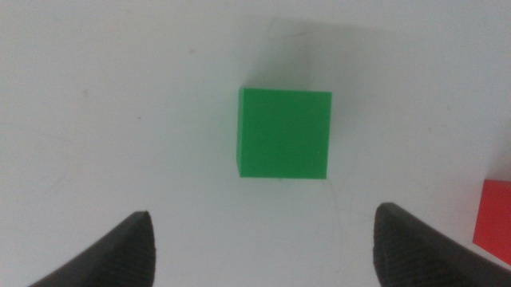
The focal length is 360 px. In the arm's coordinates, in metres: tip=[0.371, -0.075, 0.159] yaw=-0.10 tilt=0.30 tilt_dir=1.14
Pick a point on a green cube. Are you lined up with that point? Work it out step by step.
Green cube: at (284, 133)
Going straight down, the gripper lands at: (250, 182)
Offset right in the picture ≈ 0.020 m
Offset up in the picture ≈ 0.027 m
Picture right, in the arm's axes = (cos(yaw), sin(yaw)) = (cos(-0.10), sin(-0.10)) = (0.995, -0.100)
Picture up, in the arm's axes = (-sin(yaw), cos(yaw)) = (0.100, 0.995)
Move = offset right * picture right + offset up * picture up = 0.020 * (0.995, -0.100) + 0.027 * (0.100, 0.995) = (0.023, 0.025) m
New position = tip + move = (0.371, -0.075) + (0.023, 0.025) = (0.394, -0.050) m
Length of the move = sqrt(0.023^2 + 0.025^2) = 0.034 m
Lined up (within 0.02 m)? 0.034 >= 0.02, so no
